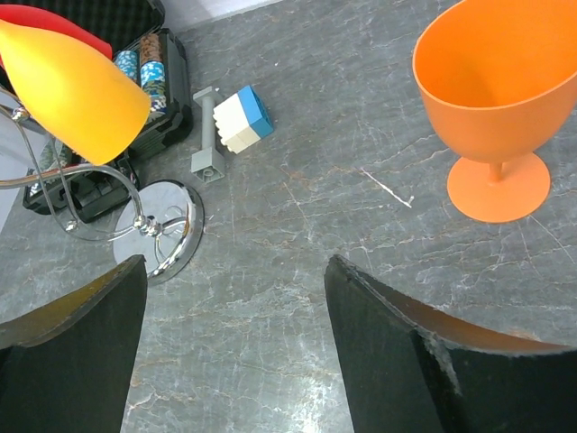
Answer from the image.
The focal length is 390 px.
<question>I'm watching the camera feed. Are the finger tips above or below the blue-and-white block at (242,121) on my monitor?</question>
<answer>Below</answer>
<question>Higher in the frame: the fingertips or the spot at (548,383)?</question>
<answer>The fingertips</answer>
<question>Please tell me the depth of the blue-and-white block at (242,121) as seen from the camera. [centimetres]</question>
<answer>Around 48.0 centimeters</answer>
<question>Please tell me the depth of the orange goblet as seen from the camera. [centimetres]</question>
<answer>Around 24.7 centimeters</answer>
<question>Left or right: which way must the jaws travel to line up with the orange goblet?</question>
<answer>Right</answer>
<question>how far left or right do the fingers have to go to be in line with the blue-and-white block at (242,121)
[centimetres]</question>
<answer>Right 0.5 centimeters</answer>
